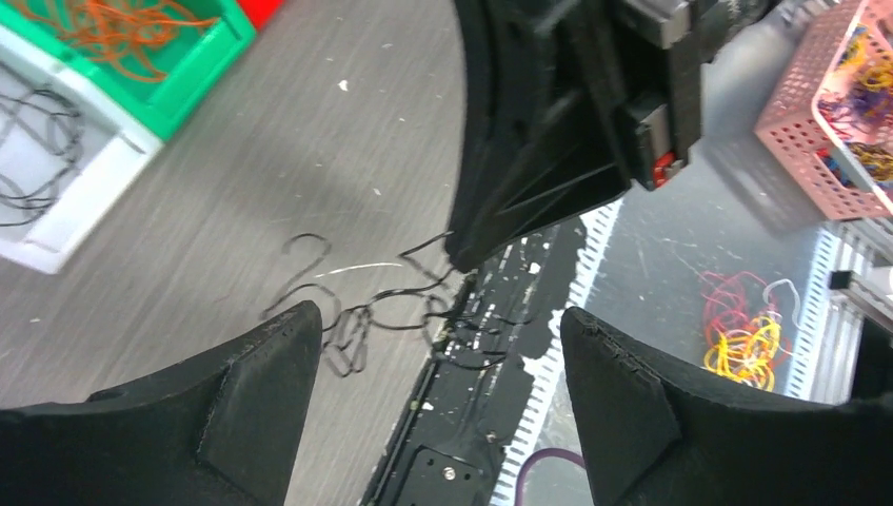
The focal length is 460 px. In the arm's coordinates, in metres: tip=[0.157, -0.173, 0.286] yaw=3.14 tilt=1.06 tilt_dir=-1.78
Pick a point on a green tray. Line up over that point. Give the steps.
Green tray: pixel (199, 55)
Going straight down, the gripper lands at: (337, 319)
Error right in the image ≈ -0.117 m
Error up in the image ≈ 0.200 m
Image right, in the arm's axes = (cos(yaw), sin(yaw)) = (cos(3.14), sin(3.14)) = (-1.000, 0.002)
Image up, in the arm's axes = (-sin(yaw), cos(yaw)) = (-0.002, -1.000)
Move = error right * image right + error up * image up = -0.117 * (-1.000, 0.002) + 0.200 * (-0.002, -1.000) = (0.117, -0.200) m
New position = tip + move = (0.157, -0.173) + (0.117, -0.200) = (0.274, -0.373) m
Length of the move = sqrt(0.117^2 + (-0.200)^2) = 0.232 m
Lined up to begin with (within 0.02 m)? 0.232 >= 0.02, so no
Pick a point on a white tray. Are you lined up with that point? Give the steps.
White tray: pixel (38, 245)
Going straight down, the gripper lands at: (337, 319)
Error right in the image ≈ -0.203 m
Error up in the image ≈ 0.048 m
Image right, in the arm's axes = (cos(yaw), sin(yaw)) = (cos(3.14), sin(3.14)) = (-1.000, 0.002)
Image up, in the arm's axes = (-sin(yaw), cos(yaw)) = (-0.002, -1.000)
Move = error right * image right + error up * image up = -0.203 * (-1.000, 0.002) + 0.048 * (-0.002, -1.000) = (0.203, -0.048) m
New position = tip + move = (0.157, -0.173) + (0.203, -0.048) = (0.360, -0.221) m
Length of the move = sqrt(0.203^2 + (-0.048)^2) = 0.209 m
Lined up (within 0.02 m)? 0.209 >= 0.02, so no
